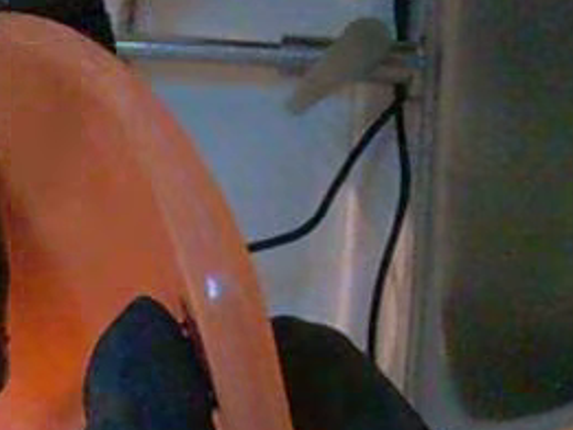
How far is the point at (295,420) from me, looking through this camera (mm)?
Roughly 76 millimeters.
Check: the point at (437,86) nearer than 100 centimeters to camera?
Yep.
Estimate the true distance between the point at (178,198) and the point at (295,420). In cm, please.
Roughly 2.3 centimeters.
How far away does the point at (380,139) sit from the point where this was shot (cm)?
Roughly 59.8 centimeters.
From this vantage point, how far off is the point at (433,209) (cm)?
Roughly 51.6 centimeters.
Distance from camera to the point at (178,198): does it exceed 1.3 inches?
Yep.
